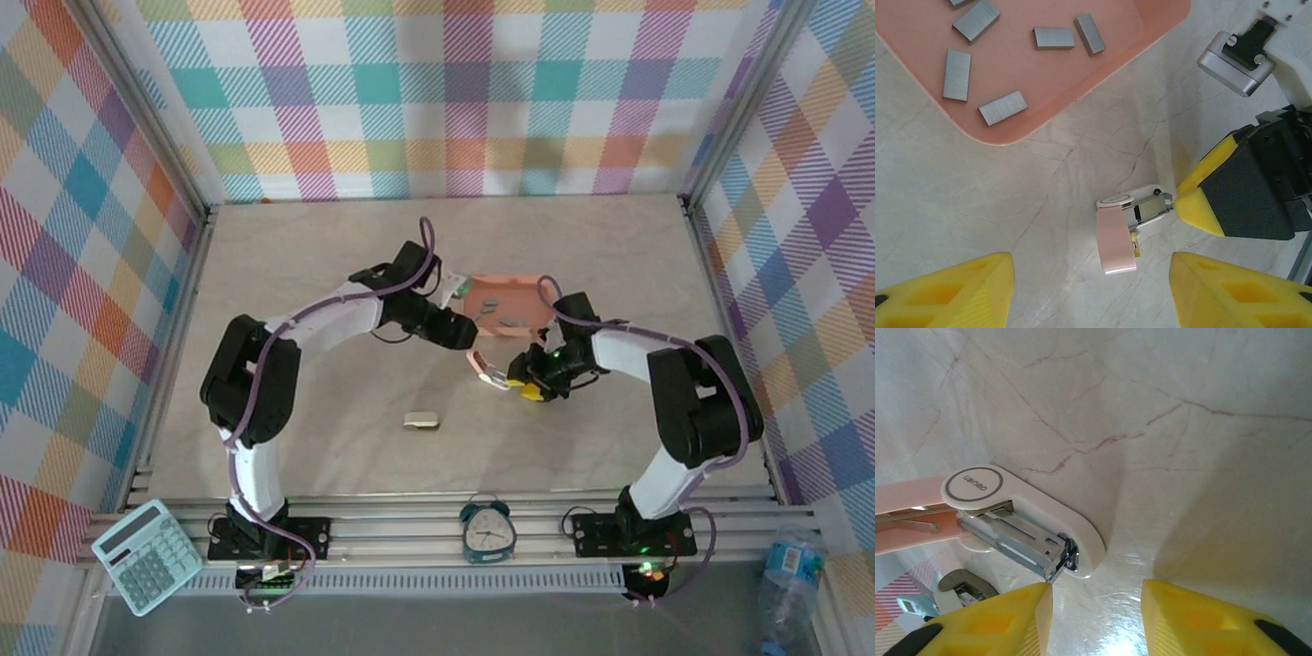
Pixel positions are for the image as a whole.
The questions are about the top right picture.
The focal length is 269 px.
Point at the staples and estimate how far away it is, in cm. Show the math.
Location: (1002, 108)
Edges: (983, 117), (1023, 98)
Apparent size = √((1023 − 983)² + (117 − 98)²) = 44 px
True size ≈ 2.6 cm
Depth = focal length × true size ÷ apparent size = 269 × 2.6 ÷ 44 = 15.9 cm
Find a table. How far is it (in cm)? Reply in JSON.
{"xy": [977, 206], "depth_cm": 15.6}
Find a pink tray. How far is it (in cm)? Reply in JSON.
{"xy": [1121, 51], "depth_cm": 20.6}
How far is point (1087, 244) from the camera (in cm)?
18.7
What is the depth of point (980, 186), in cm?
15.7
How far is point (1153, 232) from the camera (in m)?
0.216
